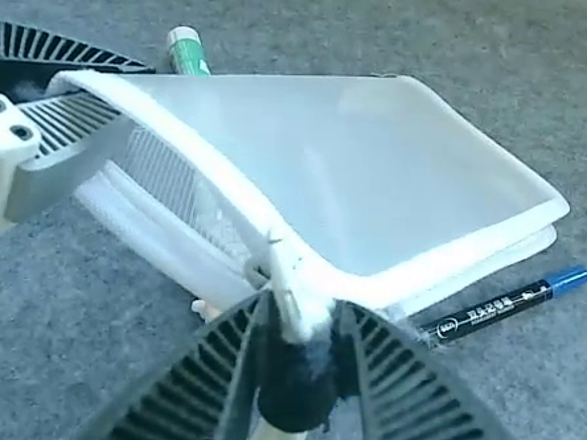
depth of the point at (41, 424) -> around 9.2 inches
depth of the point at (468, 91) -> around 14.0 inches
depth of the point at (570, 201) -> around 12.1 inches
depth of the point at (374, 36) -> around 15.1 inches
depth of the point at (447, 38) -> around 15.2 inches
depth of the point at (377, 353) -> around 4.3 inches
